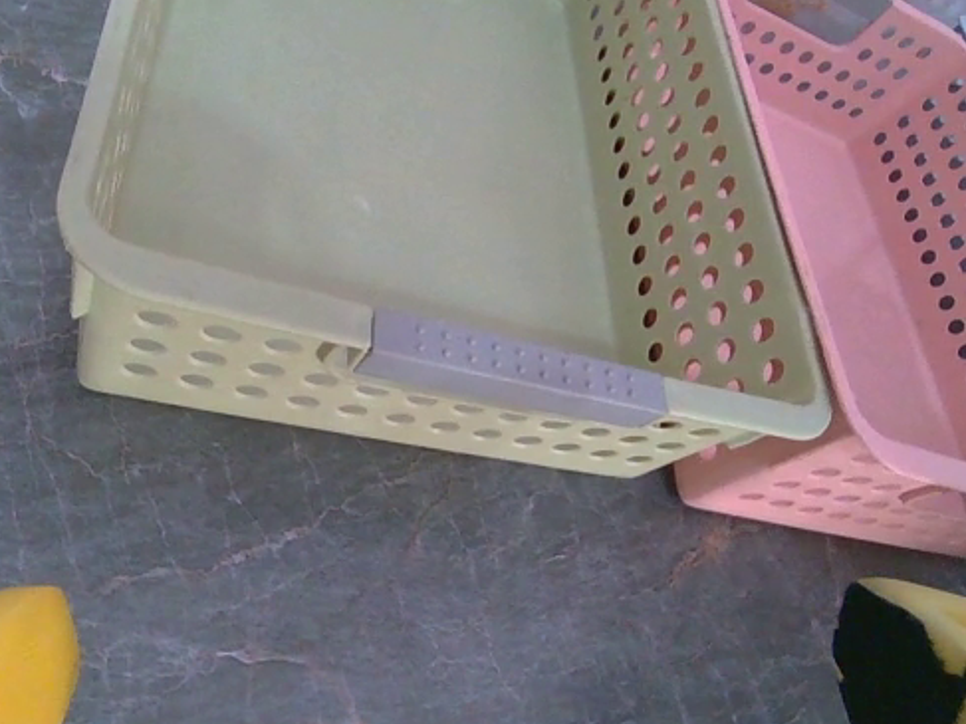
How far sideways must you move the gripper to be aligned with the pink basket located at (941, 268) in inches? Leave out the unit. Use signs: + is left.
Answer: -10.4
What's the approach-axis offset to the pink basket located at (941, 268) from the fingertips in inches? Leave out the unit.
Answer: 12.9
